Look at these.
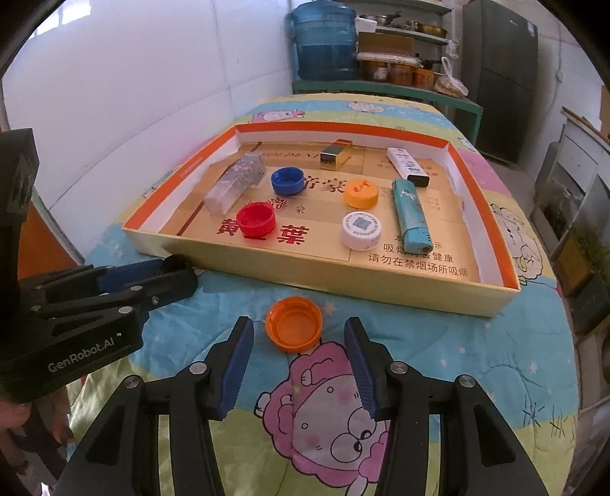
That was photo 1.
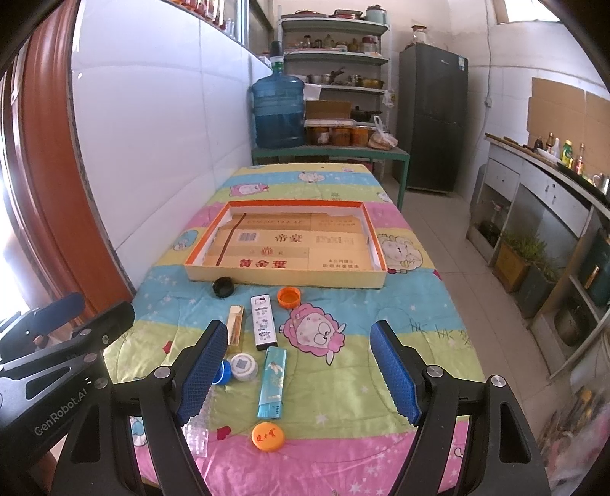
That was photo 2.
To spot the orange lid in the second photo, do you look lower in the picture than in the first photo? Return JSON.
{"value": "yes"}
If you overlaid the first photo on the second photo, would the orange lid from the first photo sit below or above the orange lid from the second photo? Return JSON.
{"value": "above"}
